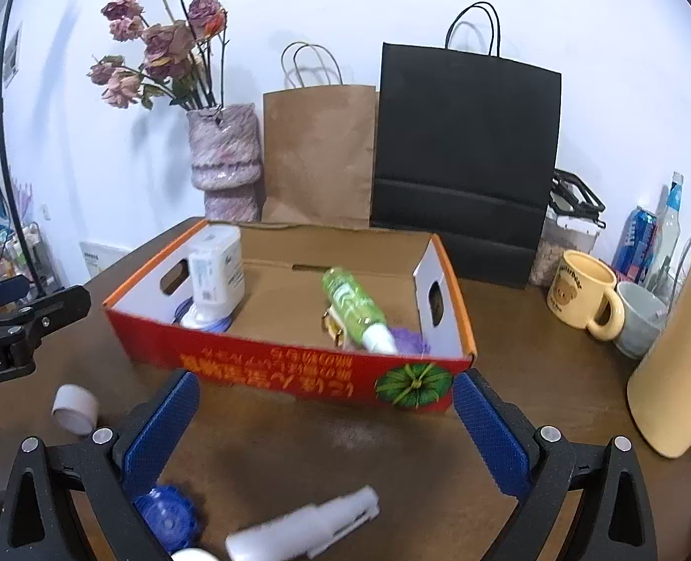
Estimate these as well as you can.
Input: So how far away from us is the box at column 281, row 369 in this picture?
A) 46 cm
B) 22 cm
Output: B
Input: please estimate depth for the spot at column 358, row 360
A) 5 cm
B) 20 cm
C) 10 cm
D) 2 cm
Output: B
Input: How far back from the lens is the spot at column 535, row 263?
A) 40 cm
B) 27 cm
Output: A
